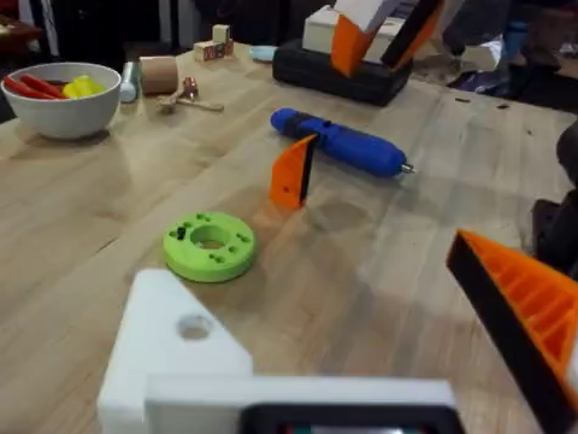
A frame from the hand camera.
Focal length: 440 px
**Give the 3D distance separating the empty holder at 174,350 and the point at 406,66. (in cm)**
82.3 cm

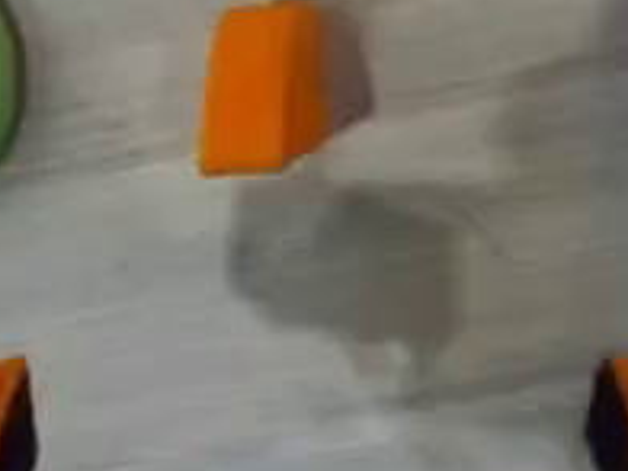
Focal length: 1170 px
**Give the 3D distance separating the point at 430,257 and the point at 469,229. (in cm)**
1.4 cm

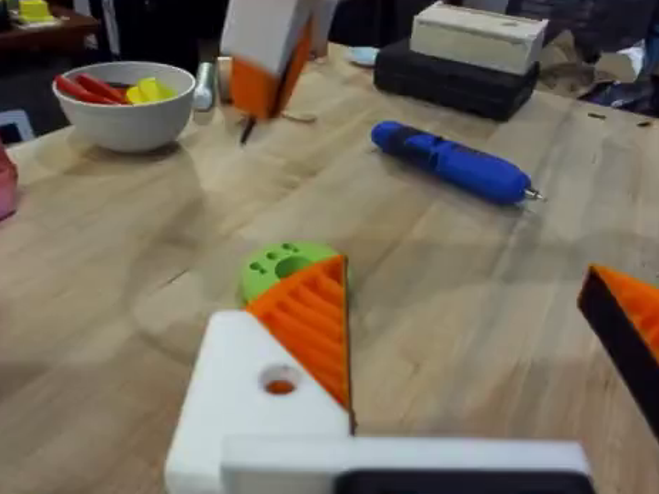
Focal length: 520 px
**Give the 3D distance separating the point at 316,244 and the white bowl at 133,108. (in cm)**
24.5 cm

